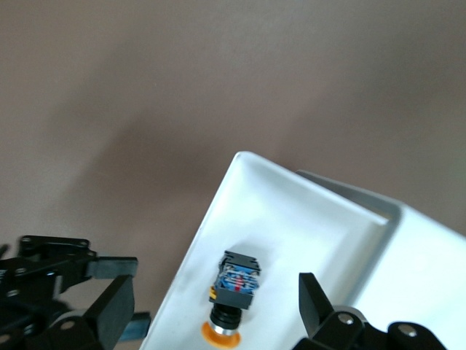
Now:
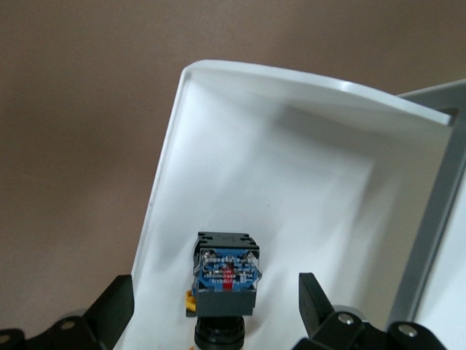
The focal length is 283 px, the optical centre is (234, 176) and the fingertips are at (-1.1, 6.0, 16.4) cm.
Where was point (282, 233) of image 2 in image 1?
[277, 263]
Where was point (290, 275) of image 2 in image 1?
[277, 290]
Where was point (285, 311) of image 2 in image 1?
[269, 313]
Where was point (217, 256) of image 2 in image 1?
[235, 269]
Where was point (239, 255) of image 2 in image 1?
[248, 272]
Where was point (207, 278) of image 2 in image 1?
[226, 281]
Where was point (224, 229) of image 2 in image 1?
[241, 252]
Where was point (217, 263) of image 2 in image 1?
[234, 274]
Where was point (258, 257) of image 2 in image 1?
[259, 275]
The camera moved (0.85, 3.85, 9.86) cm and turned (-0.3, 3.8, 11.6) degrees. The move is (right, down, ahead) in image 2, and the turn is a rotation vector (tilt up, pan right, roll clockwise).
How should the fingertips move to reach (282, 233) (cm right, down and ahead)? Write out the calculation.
In image 1: (277, 263)
Lens distortion: small, but the shift is too small to rely on once the turn is undone
Depth by eye ≈ 19.4 cm
Right of the camera = (x − centre x) × depth ÷ focal length = (282 − 234) × 19.4 ÷ 283 = 3.3 cm
Down from the camera = (y − centre y) × depth ÷ focal length = (233 − 176) × 19.4 ÷ 283 = 3.9 cm
Offset = (right, down, depth) − fingertips = (3.3, 3.9, 19.4) − (-1.1, 6.0, 16.4) = (4.4, -2.1, 3.0) cm
Between the fingers? no
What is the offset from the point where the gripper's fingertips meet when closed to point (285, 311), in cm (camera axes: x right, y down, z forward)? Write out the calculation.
In image 1: (269, 313)
Lens distortion: small, but the shift is too small to rely on once the turn is undone
Depth by eye ≈ 20.3 cm
Right of the camera = (x − centre x) × depth ÷ focal length = (285 − 234) × 20.3 ÷ 283 = 3.7 cm
Down from the camera = (y − centre y) × depth ÷ focal length = (311 − 176) × 20.3 ÷ 283 = 9.7 cm
Offset = (right, down, depth) − fingertips = (3.7, 9.7, 20.3) − (-1.1, 6.0, 16.4) = (4.8, 3.7, 3.9) cm
Between the fingers? no
